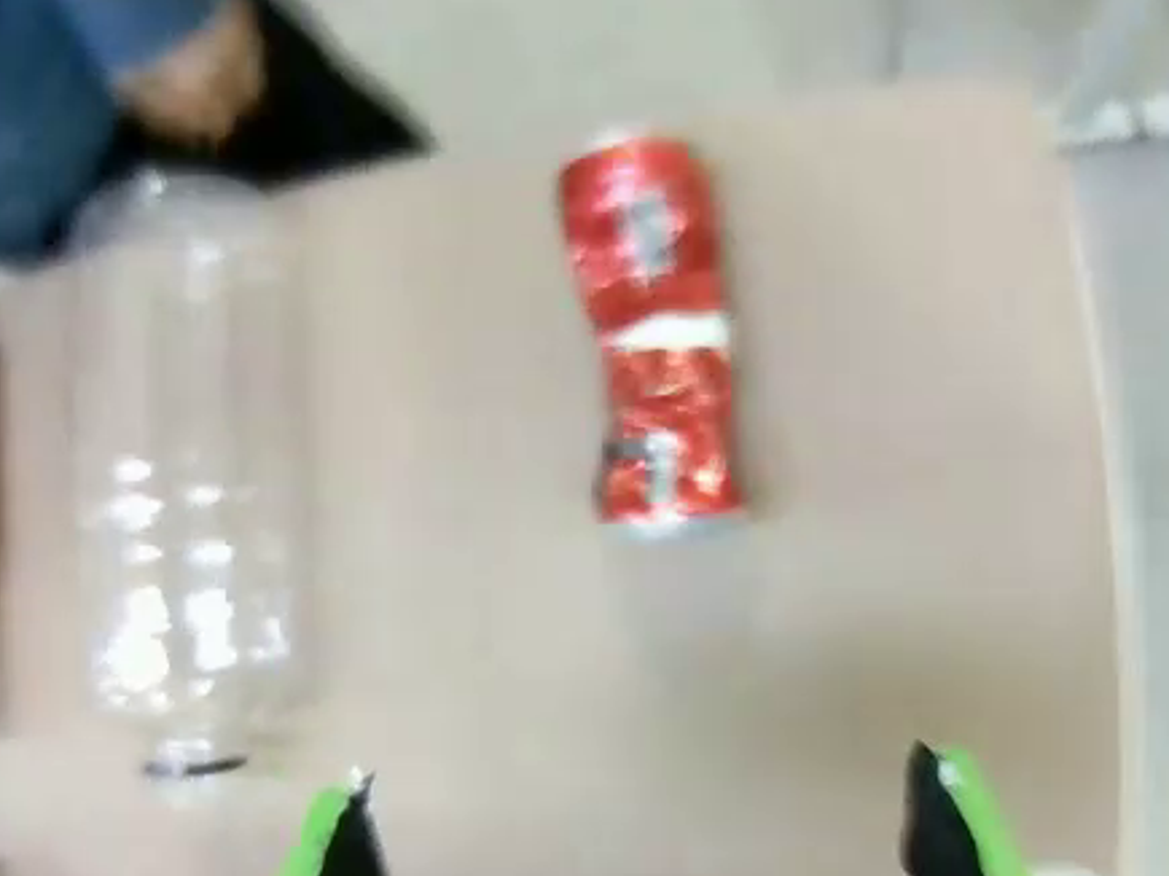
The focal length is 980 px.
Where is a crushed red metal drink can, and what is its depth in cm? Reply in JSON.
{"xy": [640, 221], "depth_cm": 30.3}
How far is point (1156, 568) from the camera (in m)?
1.08
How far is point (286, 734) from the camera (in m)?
0.38
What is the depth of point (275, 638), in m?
0.37
